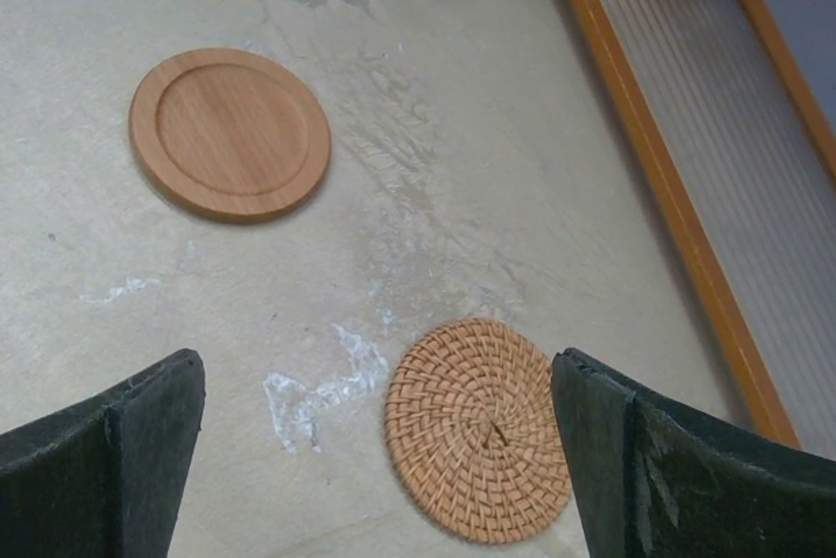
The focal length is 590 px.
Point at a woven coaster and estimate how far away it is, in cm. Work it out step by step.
Position in the image: (471, 423)
Endpoints: (453, 322), (493, 543)
Size in the image = √((493 − 453)² + (543 − 322)²) = 225 px
Physical size ≈ 9.8 cm
Distance from the camera = focal length × physical size / size in the image = 590 × 9.8 / 225 = 25.7 cm
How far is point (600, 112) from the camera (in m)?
0.370
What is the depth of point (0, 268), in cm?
22.3
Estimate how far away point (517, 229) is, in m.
0.315
